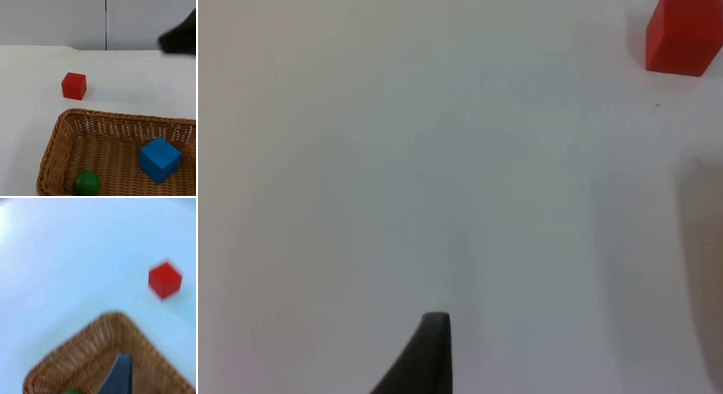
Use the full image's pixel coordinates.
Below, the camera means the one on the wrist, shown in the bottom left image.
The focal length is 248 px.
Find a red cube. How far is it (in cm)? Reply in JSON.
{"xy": [165, 279], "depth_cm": 47.4}
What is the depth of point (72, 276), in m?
0.55
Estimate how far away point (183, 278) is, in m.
0.54
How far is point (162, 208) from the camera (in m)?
0.67
